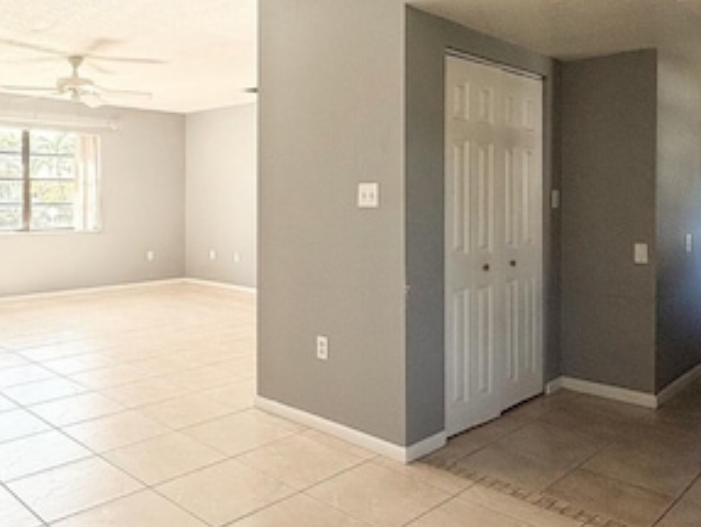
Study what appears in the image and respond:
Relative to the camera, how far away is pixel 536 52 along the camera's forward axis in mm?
4067

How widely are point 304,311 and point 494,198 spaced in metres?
1.28

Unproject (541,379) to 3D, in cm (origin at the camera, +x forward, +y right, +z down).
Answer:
(436, 116, 70)

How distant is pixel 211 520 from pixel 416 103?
6.73ft

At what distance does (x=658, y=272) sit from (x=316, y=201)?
220cm

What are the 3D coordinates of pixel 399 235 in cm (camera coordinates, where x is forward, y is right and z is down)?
(311, 21, -15)

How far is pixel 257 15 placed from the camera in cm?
370

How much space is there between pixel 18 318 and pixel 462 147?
4952mm

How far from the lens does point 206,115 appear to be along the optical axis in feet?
27.5

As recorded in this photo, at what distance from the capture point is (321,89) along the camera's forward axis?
333cm

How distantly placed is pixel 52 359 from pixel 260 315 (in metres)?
2.02

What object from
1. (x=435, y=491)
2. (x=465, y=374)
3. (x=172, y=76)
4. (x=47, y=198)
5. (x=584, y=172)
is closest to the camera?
(x=435, y=491)

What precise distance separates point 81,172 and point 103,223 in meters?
0.72

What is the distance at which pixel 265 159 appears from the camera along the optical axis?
11.9 feet

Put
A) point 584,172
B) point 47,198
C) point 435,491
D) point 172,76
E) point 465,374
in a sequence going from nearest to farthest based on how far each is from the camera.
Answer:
point 435,491 → point 465,374 → point 584,172 → point 172,76 → point 47,198

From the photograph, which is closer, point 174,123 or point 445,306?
point 445,306

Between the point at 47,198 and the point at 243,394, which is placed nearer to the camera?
the point at 243,394

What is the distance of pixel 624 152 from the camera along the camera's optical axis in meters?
4.19

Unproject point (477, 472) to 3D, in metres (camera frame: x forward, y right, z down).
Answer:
(3.18, 0.55, 0.94)

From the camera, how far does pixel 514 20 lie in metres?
3.30

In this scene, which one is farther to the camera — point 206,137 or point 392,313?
point 206,137

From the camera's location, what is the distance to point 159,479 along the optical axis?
2863mm

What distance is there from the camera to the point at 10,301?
699 centimetres
